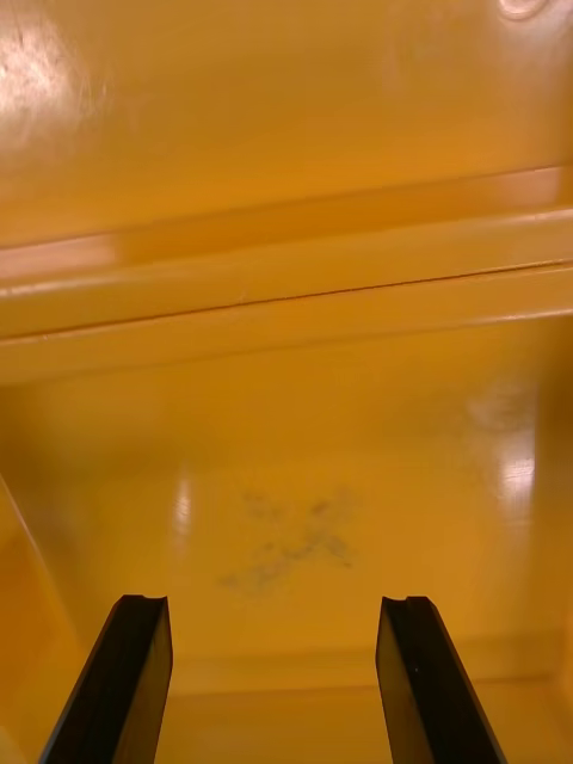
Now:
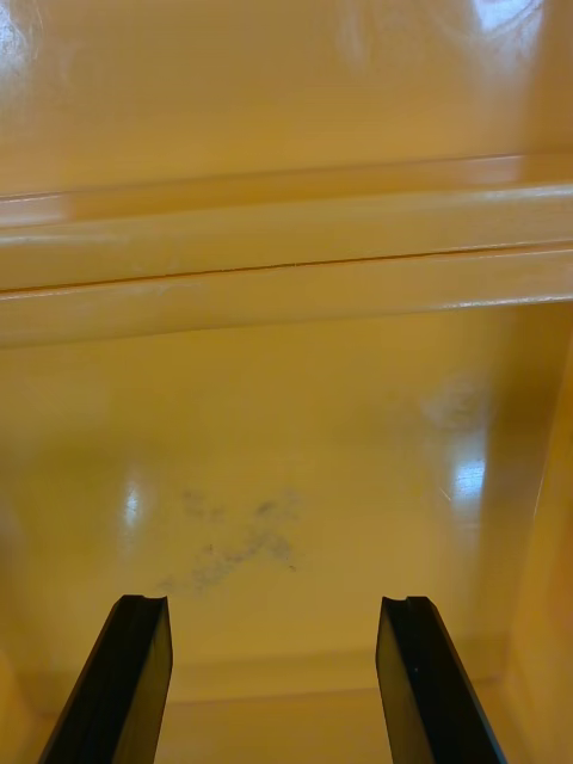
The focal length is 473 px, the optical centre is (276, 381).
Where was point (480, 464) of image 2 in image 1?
[529, 463]
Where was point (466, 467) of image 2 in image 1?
[515, 465]
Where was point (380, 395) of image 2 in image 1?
[428, 399]
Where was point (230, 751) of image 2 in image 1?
[292, 738]
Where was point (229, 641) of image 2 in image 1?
[288, 634]
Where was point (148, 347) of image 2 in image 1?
[209, 362]
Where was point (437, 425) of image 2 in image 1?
[485, 426]
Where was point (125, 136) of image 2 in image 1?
[187, 174]
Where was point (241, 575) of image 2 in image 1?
[298, 572]
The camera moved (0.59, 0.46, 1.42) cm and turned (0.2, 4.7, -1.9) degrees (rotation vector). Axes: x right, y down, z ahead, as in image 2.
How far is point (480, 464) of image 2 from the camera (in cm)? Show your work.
In image 1: (529, 463)
Lens distortion: small
With the camera's turn undone = (529, 463) rotated by (-0.2, -4.7, 1.9) degrees = (479, 469)
Disparity in y = 469 − 464 = 5 px, too small to triangulate
Estimated depth ≈ 22.5 cm
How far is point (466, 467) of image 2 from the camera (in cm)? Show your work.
In image 1: (515, 465)
Lens distortion: small
With the camera's turn undone = (515, 465) rotated by (-0.2, -4.7, 1.9) degrees = (465, 471)
Disparity in y = 471 − 467 = 4 px, too small to triangulate
Estimated depth ≈ 22.5 cm
